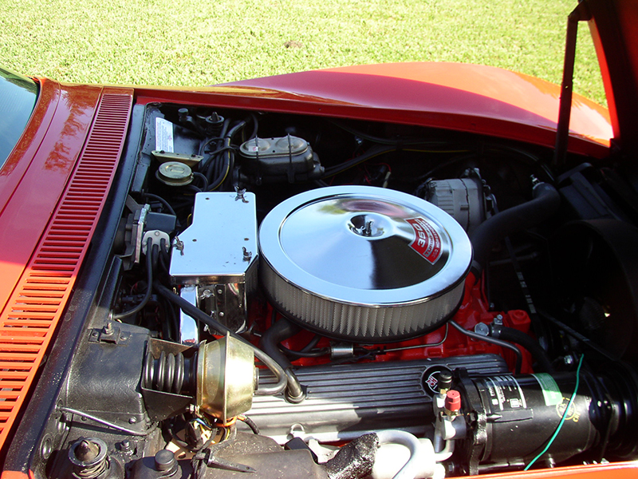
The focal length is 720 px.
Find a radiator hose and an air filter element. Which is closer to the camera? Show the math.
Radiator hose: at (512, 223), depth: about 138.5 cm
Air filter element: at (363, 263), depth: about 118.3 cm
Compare the depths: 118.3 < 138.5
Closer: air filter element
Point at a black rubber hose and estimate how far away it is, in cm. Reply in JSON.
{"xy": [223, 330], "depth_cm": 107.4}
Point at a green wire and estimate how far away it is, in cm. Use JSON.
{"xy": [561, 418], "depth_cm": 108.6}
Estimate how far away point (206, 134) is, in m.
1.60
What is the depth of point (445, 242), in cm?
125.5
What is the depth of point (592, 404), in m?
1.10
